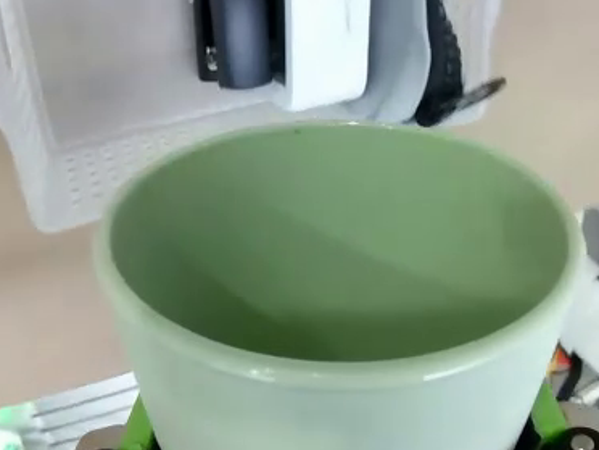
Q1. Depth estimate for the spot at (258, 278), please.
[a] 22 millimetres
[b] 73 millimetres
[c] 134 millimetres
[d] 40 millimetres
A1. c

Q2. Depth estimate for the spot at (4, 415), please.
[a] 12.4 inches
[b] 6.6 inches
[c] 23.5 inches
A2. c

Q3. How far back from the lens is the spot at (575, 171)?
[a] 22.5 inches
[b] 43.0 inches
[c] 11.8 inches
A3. a

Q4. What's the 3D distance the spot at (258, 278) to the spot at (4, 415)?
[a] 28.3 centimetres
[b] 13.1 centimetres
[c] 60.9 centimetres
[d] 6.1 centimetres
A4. c

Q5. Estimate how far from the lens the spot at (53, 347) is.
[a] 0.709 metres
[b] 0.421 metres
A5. b

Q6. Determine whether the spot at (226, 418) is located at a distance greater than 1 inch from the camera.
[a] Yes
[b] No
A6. a

